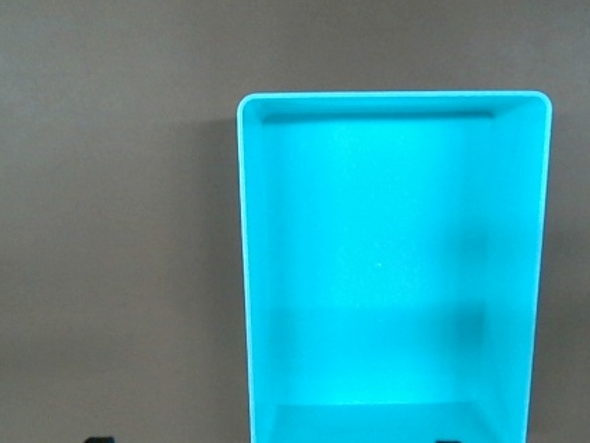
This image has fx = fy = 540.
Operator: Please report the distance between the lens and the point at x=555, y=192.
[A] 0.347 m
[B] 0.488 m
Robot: [B]
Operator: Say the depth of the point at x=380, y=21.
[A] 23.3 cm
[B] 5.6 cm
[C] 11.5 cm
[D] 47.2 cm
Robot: [D]
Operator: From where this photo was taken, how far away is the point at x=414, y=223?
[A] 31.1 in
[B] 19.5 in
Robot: [B]
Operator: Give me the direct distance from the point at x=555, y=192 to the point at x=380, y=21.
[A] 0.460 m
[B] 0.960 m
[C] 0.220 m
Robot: [C]
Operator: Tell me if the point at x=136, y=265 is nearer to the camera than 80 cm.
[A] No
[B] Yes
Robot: [B]
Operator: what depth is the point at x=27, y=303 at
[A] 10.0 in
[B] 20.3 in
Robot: [B]
